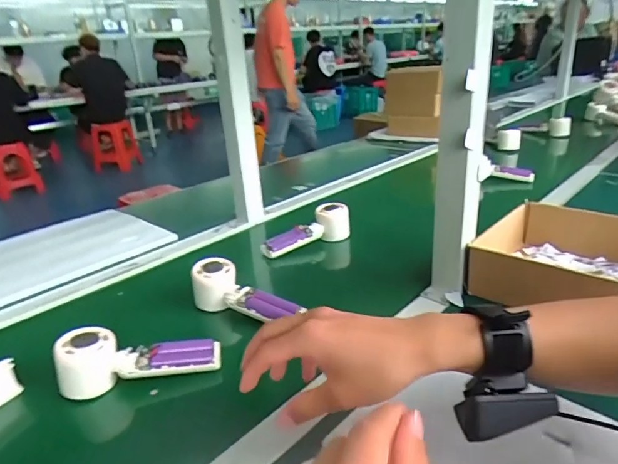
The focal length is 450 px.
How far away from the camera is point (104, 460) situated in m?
0.562

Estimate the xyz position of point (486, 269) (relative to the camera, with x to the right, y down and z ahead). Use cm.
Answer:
(21.7, 4.6, 54.5)

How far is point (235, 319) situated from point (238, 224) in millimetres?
321

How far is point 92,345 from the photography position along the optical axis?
1.529 feet

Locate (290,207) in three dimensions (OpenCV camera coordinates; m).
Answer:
(-0.042, -0.055, 0.986)

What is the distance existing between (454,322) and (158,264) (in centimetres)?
55.9

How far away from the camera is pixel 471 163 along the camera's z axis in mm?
543

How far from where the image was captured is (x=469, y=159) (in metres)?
0.537

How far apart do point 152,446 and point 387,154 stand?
1042 mm

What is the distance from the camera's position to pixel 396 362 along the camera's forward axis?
30.9 centimetres

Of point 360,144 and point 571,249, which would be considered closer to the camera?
point 571,249

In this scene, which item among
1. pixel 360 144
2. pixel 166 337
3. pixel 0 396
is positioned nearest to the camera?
pixel 0 396

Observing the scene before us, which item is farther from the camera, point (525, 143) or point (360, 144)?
point (360, 144)

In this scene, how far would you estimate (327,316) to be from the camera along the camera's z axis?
0.332 meters

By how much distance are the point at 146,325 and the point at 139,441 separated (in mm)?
155

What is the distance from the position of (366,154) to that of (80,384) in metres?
1.327

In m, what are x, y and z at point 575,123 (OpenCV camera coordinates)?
(0.938, -0.381, 1.572)

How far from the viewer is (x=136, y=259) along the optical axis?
762mm

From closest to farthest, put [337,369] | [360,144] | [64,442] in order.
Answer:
[337,369]
[64,442]
[360,144]

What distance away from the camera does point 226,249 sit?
871 millimetres

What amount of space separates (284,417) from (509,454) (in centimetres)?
18.9

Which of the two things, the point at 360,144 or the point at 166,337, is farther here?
the point at 360,144

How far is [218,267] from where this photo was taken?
611 millimetres
